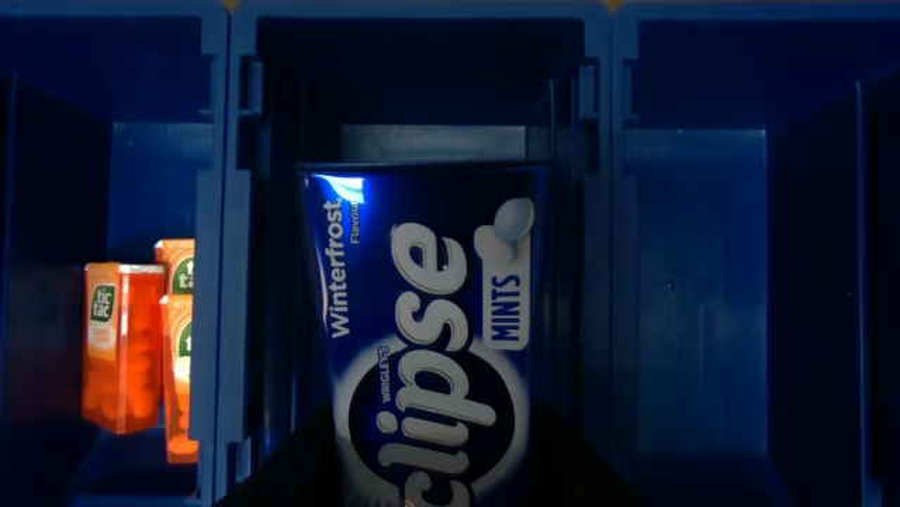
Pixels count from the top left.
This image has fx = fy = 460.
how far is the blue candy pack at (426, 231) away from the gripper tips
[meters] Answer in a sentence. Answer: The straight-line distance between the gripper tips and the blue candy pack is 0.046 meters.
